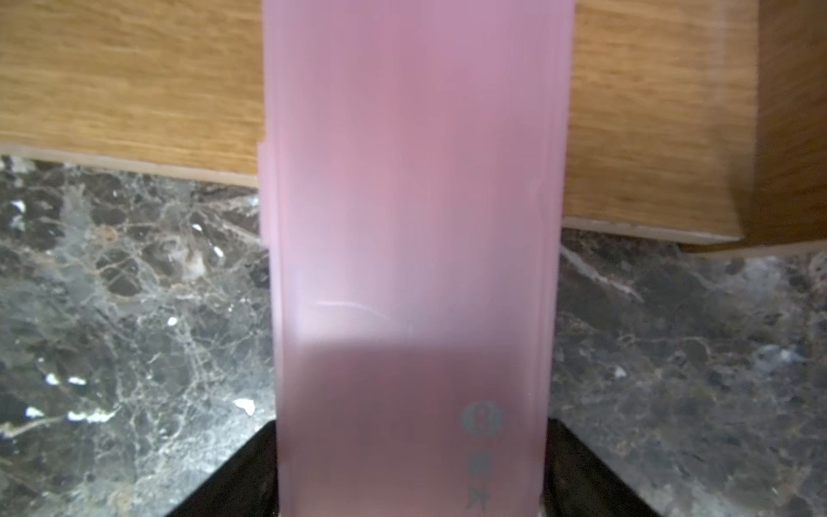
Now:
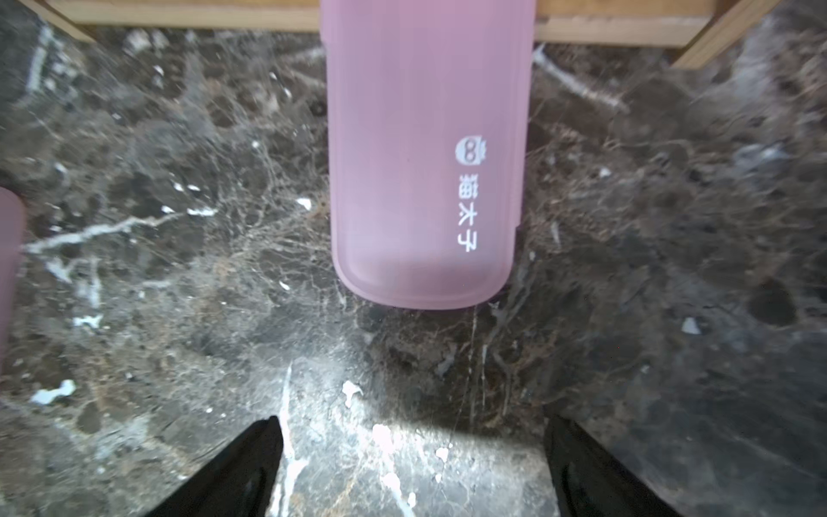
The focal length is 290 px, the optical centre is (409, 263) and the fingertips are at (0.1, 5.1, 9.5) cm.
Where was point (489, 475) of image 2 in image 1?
out of view
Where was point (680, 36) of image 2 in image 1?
[704, 241]
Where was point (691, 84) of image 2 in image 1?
[705, 273]
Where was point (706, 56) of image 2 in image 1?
[726, 254]
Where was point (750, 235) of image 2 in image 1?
[772, 447]
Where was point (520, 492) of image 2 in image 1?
out of view
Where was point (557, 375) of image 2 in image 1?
out of view
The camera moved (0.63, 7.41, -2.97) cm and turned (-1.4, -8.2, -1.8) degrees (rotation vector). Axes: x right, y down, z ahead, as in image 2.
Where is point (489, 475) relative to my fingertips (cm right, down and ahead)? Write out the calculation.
Match in image 1: out of view, so can't triangulate
Depth: about 12.9 cm
Right of the camera: about 3.6 cm
Down from the camera: about 8.8 cm
Offset = (right, down, depth) - fingertips = (3.6, 8.8, 12.9) - (0.1, 5.1, 9.5) = (3.5, 3.7, 3.4) cm
Between the fingers? no
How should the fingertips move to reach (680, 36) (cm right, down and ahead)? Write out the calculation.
Match in image 1: (704, 241)
Lens distortion: small
With the camera's turn undone = (704, 241) rotated by (1.4, 8.2, 1.8) degrees = (805, 241)
Shift in y = 241 - 36 = 205 px
Pixels from centre = 241 - 263 = -22 px
Depth = (focal length * move down - pixels from centre * move ahead) / shift = (290 * 7.41 - (-22) * (-2.97)) / 205 = (2148.9 - 65.34) / 205 = 2083.56 / 205 = 10.2 cm
Right of the camera: about 9.6 cm
Down from the camera: about -7.5 cm
Offset = (right, down, depth) - fingertips = (9.6, -7.5, 10.2) - (0.1, 5.1, 9.5) = (9.5, -12.6, 0.7) cm
Between the fingers? no
